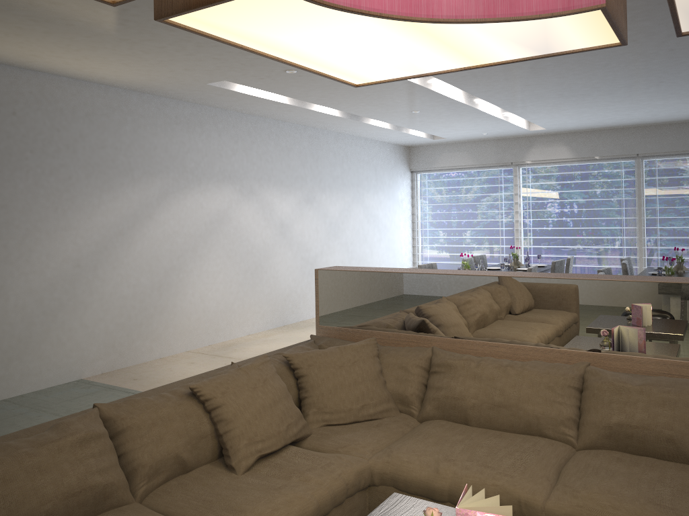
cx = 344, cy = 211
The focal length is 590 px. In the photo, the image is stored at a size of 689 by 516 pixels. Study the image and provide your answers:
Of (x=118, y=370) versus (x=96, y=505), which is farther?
(x=118, y=370)

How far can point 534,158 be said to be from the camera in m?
9.11

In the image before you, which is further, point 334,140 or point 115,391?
point 334,140

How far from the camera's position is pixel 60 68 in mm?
4600

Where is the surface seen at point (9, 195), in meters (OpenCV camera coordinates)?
(-2.52, -0.12, 4.48)

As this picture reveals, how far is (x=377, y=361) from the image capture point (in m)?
2.78

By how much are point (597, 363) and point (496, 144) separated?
7.15m

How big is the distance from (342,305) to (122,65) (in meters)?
2.66

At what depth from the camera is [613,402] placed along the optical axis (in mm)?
2271

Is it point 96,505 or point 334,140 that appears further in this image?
point 334,140

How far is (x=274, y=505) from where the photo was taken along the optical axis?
1.87 meters

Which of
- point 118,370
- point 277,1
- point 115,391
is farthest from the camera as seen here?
point 118,370

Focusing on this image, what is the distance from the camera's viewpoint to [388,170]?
9.60m

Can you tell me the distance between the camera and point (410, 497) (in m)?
1.87

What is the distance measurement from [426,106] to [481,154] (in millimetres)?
3329

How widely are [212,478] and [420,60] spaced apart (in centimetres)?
171

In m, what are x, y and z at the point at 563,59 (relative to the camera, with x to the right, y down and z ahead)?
(1.71, -1.18, 4.63)

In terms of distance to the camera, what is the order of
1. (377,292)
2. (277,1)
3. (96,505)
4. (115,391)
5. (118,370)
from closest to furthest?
(277,1) → (96,505) → (377,292) → (115,391) → (118,370)

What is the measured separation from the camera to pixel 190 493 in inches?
77.6

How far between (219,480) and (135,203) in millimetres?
3825

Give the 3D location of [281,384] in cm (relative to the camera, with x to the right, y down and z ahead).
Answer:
(-26, 72, 247)

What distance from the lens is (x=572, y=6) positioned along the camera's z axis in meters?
1.77

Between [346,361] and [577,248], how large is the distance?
713 cm
